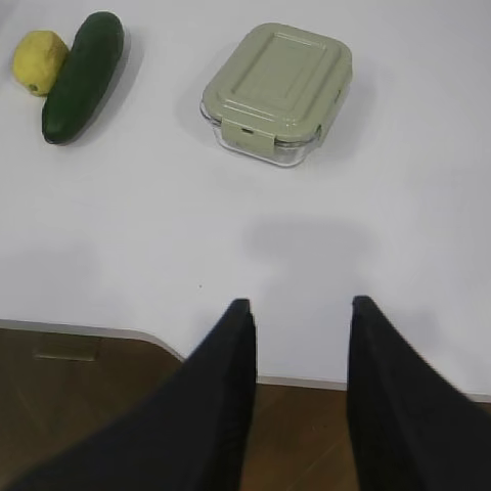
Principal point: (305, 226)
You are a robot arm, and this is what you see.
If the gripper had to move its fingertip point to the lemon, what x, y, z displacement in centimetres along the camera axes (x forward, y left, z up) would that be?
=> (32.4, 23.2, 17.6)
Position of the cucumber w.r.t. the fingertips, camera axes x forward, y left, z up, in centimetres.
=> (31.2, 19.6, 13.6)
